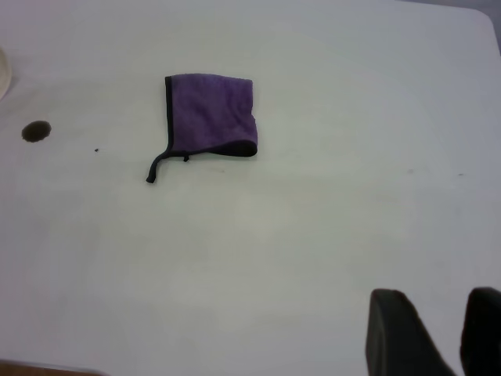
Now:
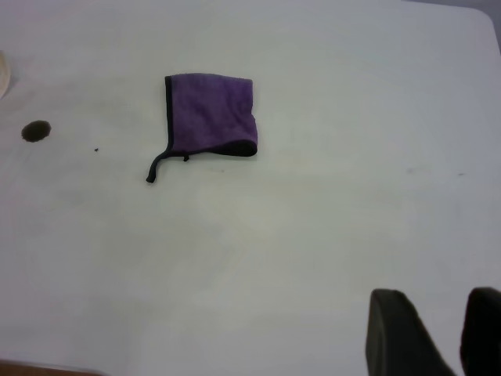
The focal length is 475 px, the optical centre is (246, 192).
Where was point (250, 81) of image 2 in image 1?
[250, 82]
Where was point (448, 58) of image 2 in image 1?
[448, 59]
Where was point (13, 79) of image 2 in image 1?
[13, 79]
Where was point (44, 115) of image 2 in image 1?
[44, 115]
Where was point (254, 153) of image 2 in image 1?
[254, 153]
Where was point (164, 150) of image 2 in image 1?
[164, 150]
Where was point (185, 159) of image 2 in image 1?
[186, 159]
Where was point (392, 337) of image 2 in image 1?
on the gripper
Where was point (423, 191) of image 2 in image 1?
[423, 191]
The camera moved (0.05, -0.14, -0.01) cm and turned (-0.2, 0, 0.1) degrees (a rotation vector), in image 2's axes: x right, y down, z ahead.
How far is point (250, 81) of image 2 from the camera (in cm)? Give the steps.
Same point in image 1: (250, 82)
Lens distortion: small
Corrected for the turn = (250, 82) rotated by (0.2, 0, -0.1) degrees = (250, 80)
Shift in y = 80 − 81 = -1 px, too small to triangulate
Depth ≈ 60.7 cm
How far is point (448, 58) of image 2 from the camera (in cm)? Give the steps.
Same point in image 1: (448, 59)
Lens distortion: small
Corrected for the turn = (448, 59) rotated by (0.2, 0, -0.1) degrees = (448, 57)
Shift in y = 57 − 58 = -1 px, too small to triangulate
Depth ≈ 65.8 cm
